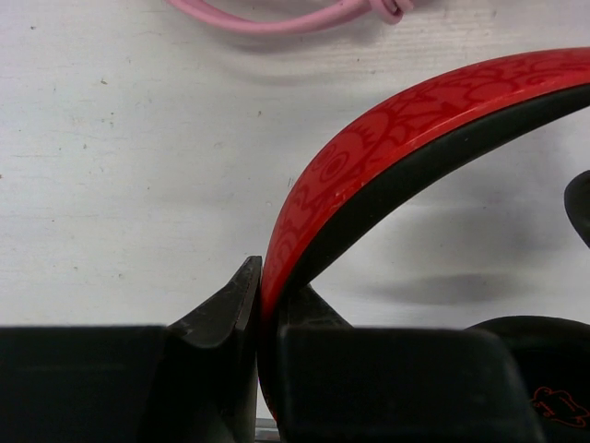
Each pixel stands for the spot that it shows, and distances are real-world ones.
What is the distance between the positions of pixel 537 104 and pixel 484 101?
11mm

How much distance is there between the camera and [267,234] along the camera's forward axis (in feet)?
0.793

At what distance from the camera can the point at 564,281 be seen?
0.234 metres

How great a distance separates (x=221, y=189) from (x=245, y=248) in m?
0.043

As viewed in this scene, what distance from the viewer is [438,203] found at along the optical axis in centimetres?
22.3

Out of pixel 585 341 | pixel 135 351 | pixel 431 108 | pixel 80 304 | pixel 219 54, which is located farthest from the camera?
pixel 80 304

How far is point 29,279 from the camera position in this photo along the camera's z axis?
27.4 centimetres

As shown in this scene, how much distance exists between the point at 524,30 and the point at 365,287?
172 millimetres

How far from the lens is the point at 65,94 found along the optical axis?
22.0 cm

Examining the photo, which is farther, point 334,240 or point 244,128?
point 244,128

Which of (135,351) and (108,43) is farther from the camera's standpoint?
(108,43)

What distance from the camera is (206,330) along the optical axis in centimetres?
7.3

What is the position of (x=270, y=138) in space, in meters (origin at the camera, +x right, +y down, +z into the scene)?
(-0.011, -0.052, 0.218)

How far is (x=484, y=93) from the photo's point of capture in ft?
0.248

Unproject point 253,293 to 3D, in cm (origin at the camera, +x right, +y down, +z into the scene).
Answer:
(-1.0, 1.9, 10.1)

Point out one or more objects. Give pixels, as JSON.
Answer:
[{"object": "red band", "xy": [387, 129]}]

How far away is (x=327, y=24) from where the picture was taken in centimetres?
15.0

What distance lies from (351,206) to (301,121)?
143 millimetres
